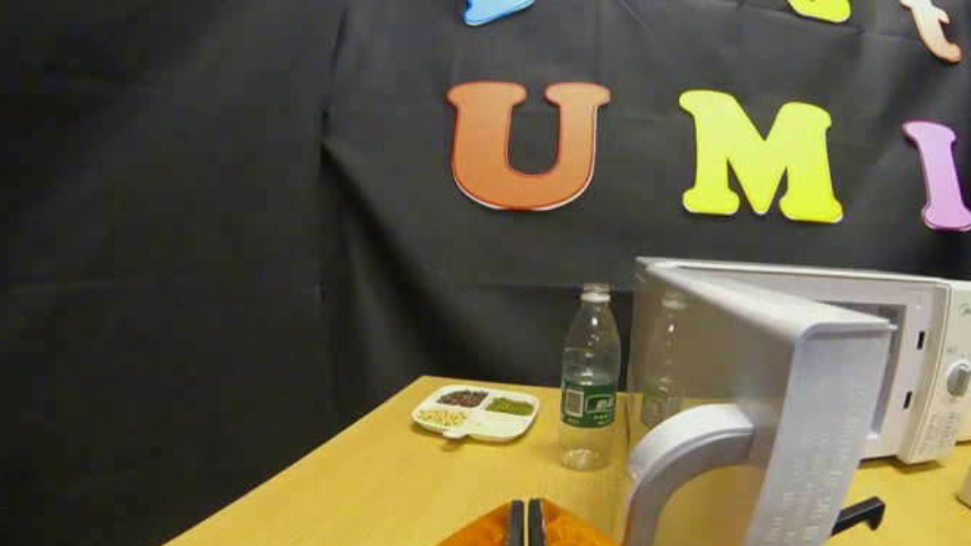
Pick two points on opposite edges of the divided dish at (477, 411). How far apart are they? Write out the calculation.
Physical size ≈ 15.3 cm
Edge pixels: (416, 409), (534, 419)
Apparent size = √((534 − 416)² + (419 − 409)²) = 118 px
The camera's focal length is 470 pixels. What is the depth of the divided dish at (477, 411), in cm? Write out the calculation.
Depth = focal length × physical size / apparent size = 470 × 15.3 / 118 = 60.9 cm
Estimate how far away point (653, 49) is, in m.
0.809
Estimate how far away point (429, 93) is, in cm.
80.7
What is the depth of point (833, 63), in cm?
77.1
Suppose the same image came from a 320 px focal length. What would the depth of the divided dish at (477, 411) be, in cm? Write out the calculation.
Depth = focal length × physical size / apparent size = 320 × 15.3 / 118 = 41.5 cm
